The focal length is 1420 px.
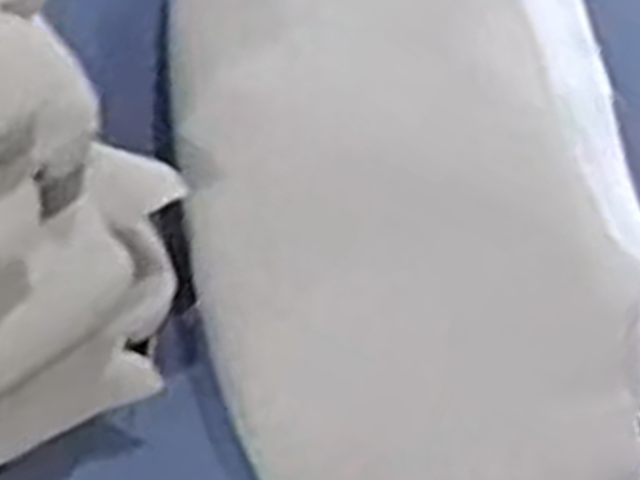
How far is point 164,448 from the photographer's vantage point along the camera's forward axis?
73.6 centimetres

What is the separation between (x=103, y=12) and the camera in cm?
93.8

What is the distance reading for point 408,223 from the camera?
2.489ft

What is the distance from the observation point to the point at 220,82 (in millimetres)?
784

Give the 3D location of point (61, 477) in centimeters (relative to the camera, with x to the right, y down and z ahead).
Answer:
(-13.0, 11.9, 72.2)

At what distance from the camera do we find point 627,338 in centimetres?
73.7

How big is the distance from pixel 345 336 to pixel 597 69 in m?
0.244

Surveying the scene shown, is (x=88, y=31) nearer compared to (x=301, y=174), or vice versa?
(x=301, y=174)

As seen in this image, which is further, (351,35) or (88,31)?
(88,31)

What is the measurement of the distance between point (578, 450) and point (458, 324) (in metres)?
0.089

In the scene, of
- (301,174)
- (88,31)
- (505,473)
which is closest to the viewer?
(505,473)

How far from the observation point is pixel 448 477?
69.1 centimetres

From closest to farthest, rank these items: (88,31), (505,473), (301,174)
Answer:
(505,473) < (301,174) < (88,31)

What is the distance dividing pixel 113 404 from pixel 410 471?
0.496 feet

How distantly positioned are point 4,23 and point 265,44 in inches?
10.64

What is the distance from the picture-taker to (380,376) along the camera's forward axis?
2.316 feet

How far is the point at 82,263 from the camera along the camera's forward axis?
2.177ft

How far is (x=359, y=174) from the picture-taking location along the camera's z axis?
2.518 ft

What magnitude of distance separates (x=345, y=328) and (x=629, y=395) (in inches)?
5.81

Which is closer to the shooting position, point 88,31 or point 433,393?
point 433,393

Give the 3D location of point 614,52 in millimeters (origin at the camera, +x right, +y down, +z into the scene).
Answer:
(176, -112, 843)

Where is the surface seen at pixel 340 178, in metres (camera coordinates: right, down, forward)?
(0.011, -0.033, 0.764)

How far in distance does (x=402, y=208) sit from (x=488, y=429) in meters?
0.134
